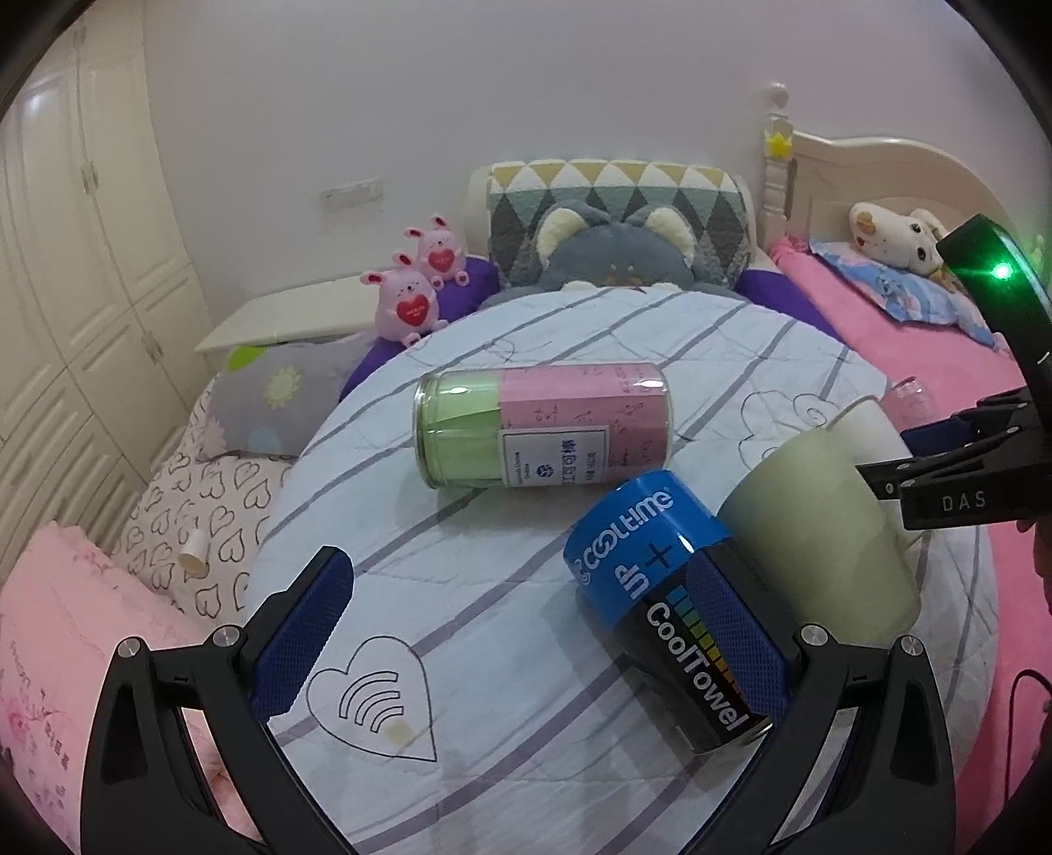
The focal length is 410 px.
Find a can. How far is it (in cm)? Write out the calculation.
Position in the image: (542, 425)
Edge pixels: (413, 431), (671, 420)
Size in the image = √((671 - 413)² + (431 - 420)²) = 258 px
Real size ≈ 13.1 cm
Depth = focal length · real size / size in the image = 410 · 13.1 / 258 = 20.8 cm
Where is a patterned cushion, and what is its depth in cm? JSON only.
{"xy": [619, 188], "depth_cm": 83.8}
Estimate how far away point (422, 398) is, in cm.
20.9
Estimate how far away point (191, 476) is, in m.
0.888
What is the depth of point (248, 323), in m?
1.180
